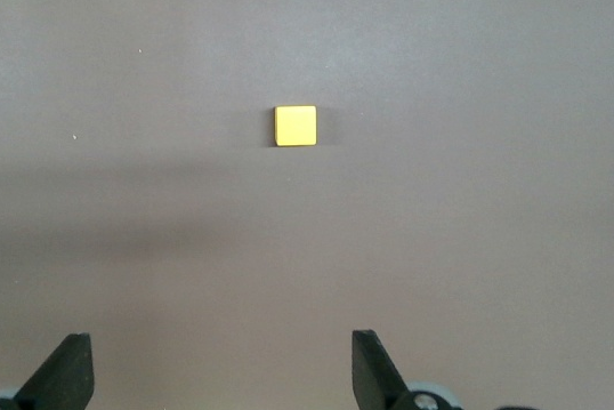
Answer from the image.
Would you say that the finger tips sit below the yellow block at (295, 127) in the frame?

yes

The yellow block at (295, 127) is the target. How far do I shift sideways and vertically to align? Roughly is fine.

7cm right, then 8cm up

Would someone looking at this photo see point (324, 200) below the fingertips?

no

